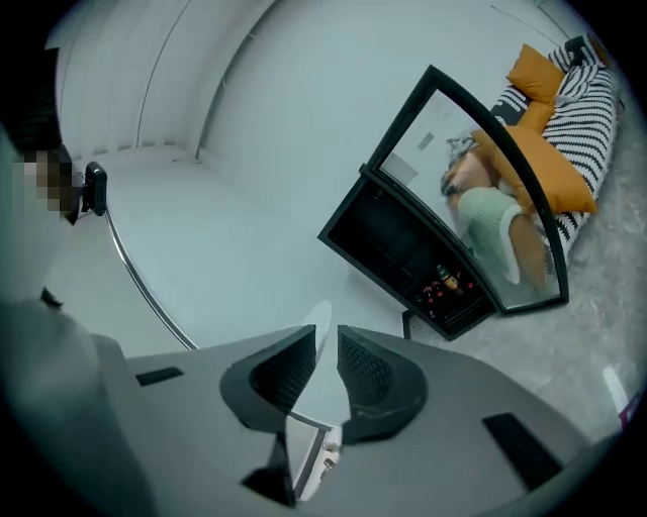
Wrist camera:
Q: If you measured from the camera, would the surface at column 217, row 292 or the surface at column 295, row 126 be closer?
A: the surface at column 217, row 292
Q: Checking: how far is the surface at column 414, row 214 from my camera right now?
A: 49.7 cm
Q: Camera distance of the surface at column 300, row 277?
A: 96.4 cm
Q: Check which of the surface at column 247, row 276 and the surface at column 400, row 130 is farther from the camera.
A: the surface at column 247, row 276
Q: Give me the depth of the surface at column 264, row 129.
A: 98.3 cm
